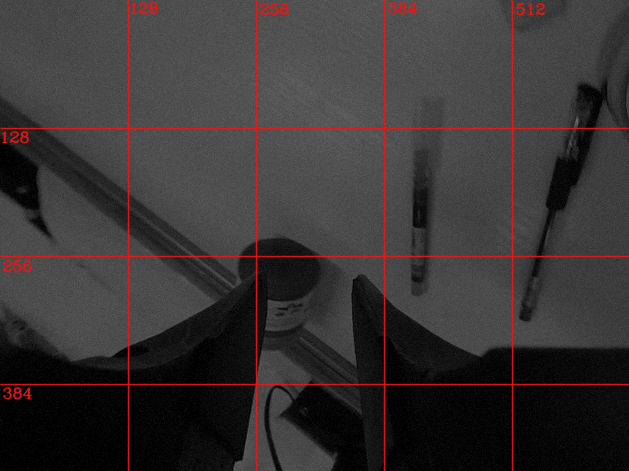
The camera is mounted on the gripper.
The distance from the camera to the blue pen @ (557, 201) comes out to 0.208 metres.
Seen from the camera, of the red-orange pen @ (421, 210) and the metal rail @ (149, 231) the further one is the metal rail.
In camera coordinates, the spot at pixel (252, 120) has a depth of 0.286 metres.
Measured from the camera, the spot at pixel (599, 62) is 0.178 metres away.
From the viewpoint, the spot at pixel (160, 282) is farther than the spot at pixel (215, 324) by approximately 0.359 metres.
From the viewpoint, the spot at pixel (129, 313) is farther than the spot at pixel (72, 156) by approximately 0.118 metres.
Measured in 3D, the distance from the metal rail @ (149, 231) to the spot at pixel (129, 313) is 0.184 metres.
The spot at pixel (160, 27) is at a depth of 0.284 metres.
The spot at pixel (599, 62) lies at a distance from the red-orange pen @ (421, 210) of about 0.117 metres.
